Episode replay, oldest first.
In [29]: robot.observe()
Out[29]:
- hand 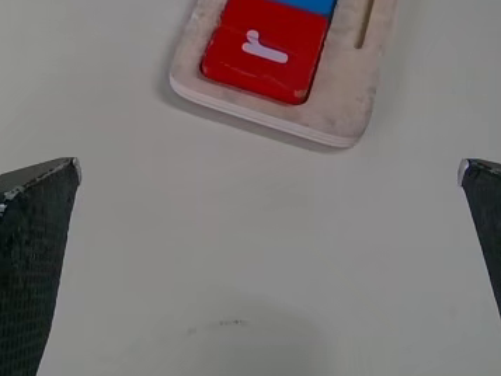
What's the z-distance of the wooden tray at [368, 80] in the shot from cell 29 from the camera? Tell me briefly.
16.1 centimeters, roughly.
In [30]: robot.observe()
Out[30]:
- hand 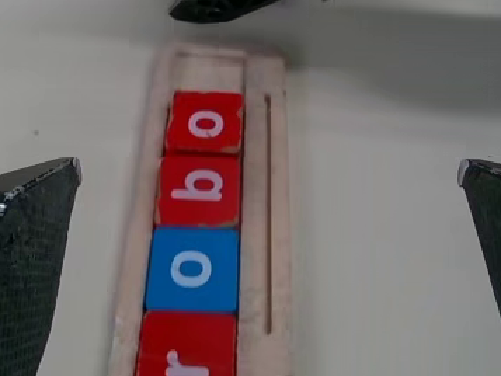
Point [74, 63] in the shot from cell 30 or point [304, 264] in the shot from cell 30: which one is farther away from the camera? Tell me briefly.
Farther: point [74, 63] in the shot from cell 30
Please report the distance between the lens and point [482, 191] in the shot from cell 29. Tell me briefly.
I'd estimate 9.7 centimeters.
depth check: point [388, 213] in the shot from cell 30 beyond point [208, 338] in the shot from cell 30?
Yes.
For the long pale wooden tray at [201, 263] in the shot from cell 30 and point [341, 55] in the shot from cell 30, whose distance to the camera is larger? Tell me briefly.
The more distant is point [341, 55] in the shot from cell 30.
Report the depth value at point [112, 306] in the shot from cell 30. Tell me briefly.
It's 19.1 centimeters away.
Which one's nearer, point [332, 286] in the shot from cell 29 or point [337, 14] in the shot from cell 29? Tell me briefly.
Going with point [332, 286] in the shot from cell 29.
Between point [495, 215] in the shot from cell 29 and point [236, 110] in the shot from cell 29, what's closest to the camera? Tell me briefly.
That's point [495, 215] in the shot from cell 29.
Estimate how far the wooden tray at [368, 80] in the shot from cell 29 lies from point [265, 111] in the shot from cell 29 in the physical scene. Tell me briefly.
Somewhere around 3.3 centimeters.
